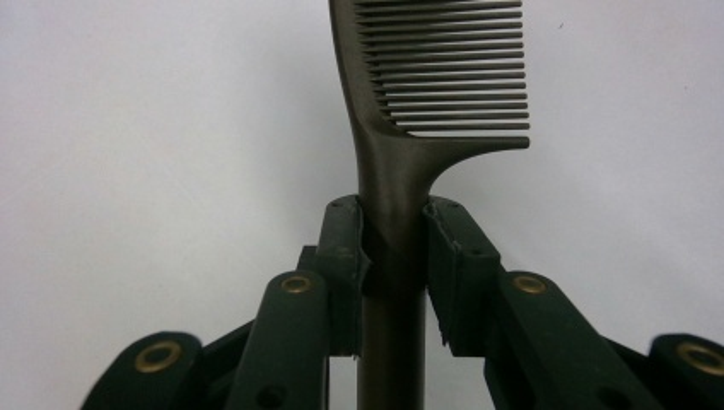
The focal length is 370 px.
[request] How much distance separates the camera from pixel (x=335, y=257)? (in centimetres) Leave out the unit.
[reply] 6.6
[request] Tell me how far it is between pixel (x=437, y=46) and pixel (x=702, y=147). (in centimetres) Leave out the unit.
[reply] 17.3
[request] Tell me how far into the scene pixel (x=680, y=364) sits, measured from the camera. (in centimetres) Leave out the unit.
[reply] 5.1
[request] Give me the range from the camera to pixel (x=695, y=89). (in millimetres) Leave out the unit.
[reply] 181
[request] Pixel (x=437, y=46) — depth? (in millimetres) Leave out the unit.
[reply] 79
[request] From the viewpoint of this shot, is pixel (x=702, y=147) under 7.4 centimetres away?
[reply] No.
